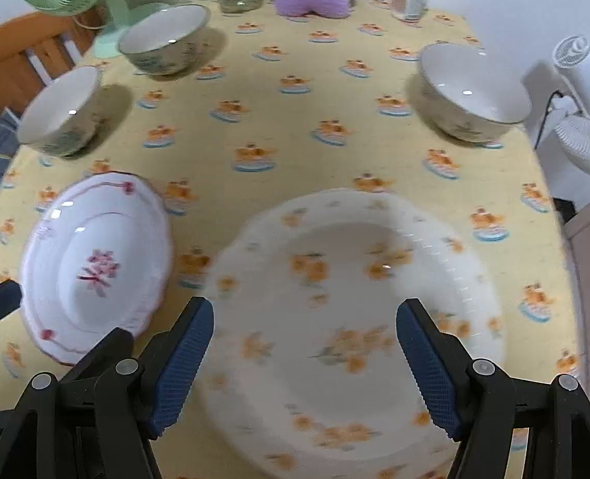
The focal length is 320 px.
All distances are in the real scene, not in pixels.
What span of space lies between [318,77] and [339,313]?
272mm

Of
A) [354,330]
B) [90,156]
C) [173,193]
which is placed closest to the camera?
[354,330]

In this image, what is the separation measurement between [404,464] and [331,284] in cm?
13.7

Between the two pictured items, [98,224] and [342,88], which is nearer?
[98,224]

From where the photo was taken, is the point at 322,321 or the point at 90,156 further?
the point at 90,156

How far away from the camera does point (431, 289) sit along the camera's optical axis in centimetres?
21.3

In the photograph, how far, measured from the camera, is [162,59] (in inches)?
11.88

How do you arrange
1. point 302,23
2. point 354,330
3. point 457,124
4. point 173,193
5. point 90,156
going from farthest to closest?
point 302,23, point 90,156, point 173,193, point 457,124, point 354,330

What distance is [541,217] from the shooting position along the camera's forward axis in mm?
254

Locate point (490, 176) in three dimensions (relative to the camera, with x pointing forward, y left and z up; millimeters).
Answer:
(275, -200, 62)

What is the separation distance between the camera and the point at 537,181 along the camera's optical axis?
272 millimetres

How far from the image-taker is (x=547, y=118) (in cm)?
45.0

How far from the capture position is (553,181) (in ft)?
2.847

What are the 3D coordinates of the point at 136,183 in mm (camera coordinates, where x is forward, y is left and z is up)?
(250, 139, 48)

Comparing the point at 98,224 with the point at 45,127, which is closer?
the point at 98,224

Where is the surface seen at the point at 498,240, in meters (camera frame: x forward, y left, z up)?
(0.247, -0.186, -0.003)

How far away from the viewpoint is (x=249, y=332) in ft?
0.658

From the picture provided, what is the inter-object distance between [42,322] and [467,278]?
34.7cm

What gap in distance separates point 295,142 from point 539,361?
0.309 m

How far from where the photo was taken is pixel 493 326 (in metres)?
0.181

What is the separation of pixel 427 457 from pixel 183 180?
301mm

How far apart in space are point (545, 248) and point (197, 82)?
1.434 feet

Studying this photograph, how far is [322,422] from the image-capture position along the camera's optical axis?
185 mm
